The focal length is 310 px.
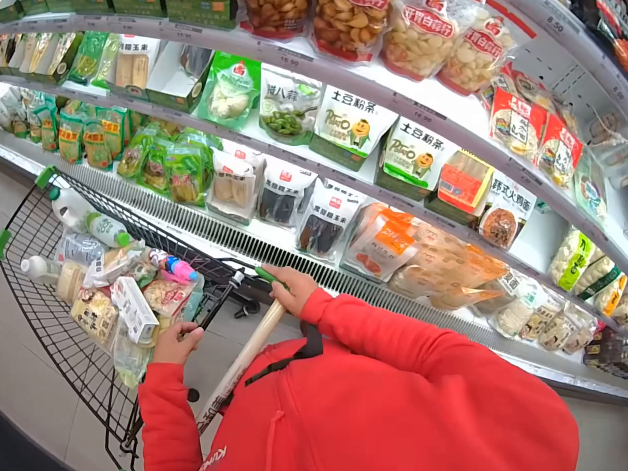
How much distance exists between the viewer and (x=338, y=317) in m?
0.477

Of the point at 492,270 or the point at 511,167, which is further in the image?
the point at 492,270

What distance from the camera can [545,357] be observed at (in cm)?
112.5

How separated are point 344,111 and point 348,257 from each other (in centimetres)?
49.9

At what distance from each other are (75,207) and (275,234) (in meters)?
0.690

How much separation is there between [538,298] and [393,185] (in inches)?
33.79

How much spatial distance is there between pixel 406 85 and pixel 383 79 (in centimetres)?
4.4

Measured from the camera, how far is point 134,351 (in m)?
0.735

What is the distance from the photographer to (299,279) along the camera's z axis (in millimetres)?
527

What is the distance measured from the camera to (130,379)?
681 mm

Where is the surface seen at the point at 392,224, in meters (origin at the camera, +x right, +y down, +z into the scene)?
(0.228, -0.032, 0.883)

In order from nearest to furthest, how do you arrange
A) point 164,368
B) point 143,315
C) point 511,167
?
point 164,368 < point 511,167 < point 143,315

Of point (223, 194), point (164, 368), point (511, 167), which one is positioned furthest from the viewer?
point (223, 194)

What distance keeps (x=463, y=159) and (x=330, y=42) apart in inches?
16.86

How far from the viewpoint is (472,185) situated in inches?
27.14

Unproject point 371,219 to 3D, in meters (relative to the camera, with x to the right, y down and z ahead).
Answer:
(0.170, -0.047, 0.911)

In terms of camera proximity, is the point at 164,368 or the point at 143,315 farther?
the point at 143,315

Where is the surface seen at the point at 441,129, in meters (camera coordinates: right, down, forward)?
(0.222, -0.182, 0.478)

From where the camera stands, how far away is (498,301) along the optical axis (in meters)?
1.004

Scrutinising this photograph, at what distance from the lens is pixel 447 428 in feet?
0.624

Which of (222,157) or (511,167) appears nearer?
(511,167)

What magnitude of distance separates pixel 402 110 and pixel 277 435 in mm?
496

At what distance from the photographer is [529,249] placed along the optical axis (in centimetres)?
77.6
